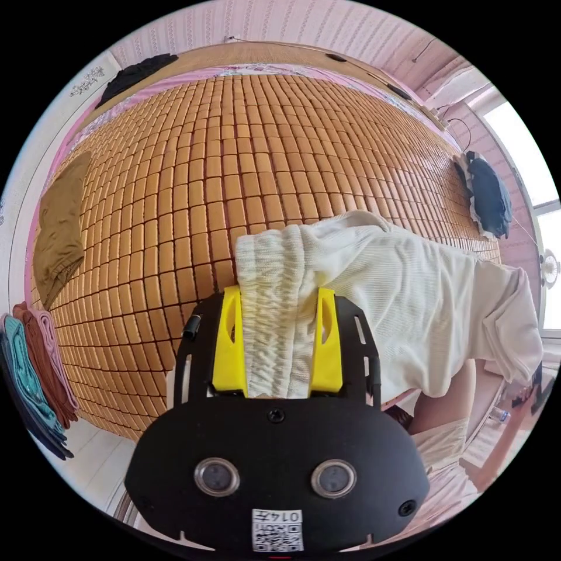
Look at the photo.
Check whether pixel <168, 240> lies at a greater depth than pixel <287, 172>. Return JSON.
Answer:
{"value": false}
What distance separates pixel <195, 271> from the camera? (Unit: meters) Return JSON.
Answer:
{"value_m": 0.167}
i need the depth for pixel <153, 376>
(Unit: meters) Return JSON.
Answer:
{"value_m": 0.152}
